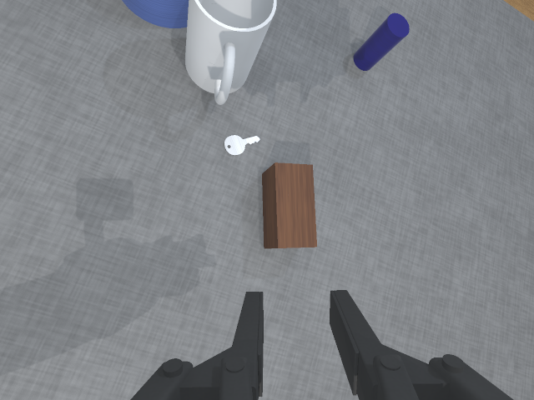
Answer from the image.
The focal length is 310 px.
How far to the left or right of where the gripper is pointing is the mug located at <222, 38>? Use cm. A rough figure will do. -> Left 5 centimetres.
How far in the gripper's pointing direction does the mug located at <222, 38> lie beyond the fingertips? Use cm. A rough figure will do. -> 19 centimetres.
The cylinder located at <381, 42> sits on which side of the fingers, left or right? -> Right.
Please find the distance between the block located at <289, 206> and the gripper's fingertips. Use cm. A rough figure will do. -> 20 centimetres.
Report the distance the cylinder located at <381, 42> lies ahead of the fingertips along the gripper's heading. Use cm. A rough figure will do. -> 31 centimetres.
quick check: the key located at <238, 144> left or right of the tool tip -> Left.
